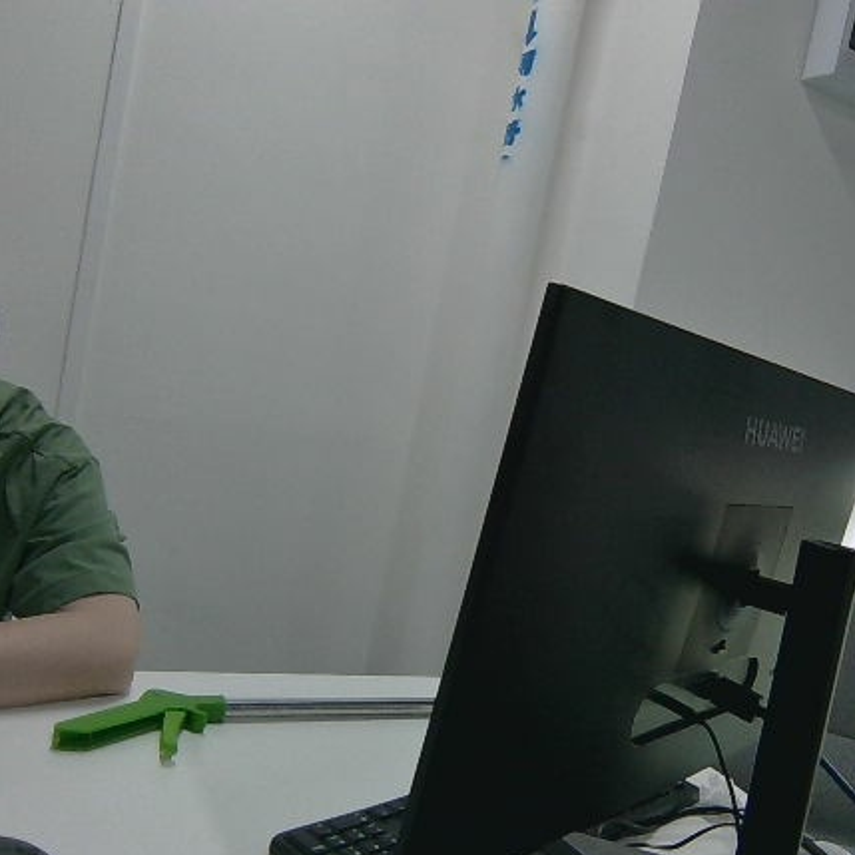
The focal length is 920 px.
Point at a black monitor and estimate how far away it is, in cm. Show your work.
Location: (672, 463)
Edges: (565, 832), (717, 343)
Size in the image = √((717 - 565)² + (832 - 343)²) = 512 px
Physical size ≈ 31.4 cm
Distance from the camera = focal length · physical size / size in the image = 920 · 31.4 / 512 = 56.4 cm
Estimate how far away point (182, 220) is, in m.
2.053
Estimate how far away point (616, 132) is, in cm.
197.9
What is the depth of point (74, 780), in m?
0.756
